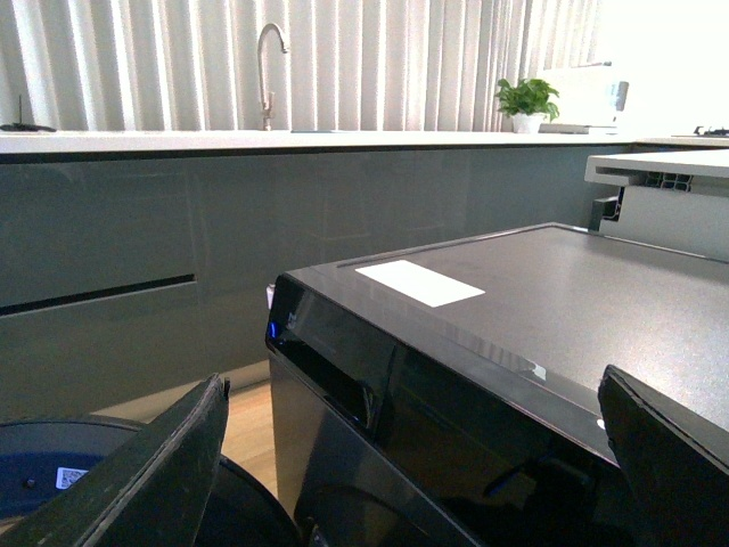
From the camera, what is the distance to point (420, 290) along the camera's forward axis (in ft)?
1.494

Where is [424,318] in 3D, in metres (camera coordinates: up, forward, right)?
(-0.034, 0.385, 0.050)

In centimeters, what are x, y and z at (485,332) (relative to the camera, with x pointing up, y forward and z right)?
(-4.3, 36.7, 9.8)

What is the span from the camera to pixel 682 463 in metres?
0.074

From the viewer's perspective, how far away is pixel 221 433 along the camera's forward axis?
99 millimetres

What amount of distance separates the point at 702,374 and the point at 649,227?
438mm

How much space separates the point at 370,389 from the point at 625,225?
554 mm

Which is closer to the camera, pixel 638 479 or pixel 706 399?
pixel 638 479

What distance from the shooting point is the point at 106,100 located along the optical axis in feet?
5.129

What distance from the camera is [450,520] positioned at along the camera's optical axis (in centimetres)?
30.2

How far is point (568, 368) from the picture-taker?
31.4cm

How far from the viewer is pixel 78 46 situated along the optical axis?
1.468 meters

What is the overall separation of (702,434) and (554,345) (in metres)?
0.286

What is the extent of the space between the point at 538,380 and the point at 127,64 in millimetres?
1766

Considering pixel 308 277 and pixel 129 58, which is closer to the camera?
pixel 308 277

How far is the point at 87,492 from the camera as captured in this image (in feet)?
0.213

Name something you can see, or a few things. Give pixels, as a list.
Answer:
- plant [526,101]
- faucet [267,105]

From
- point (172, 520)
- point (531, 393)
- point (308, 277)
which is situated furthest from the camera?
point (308, 277)
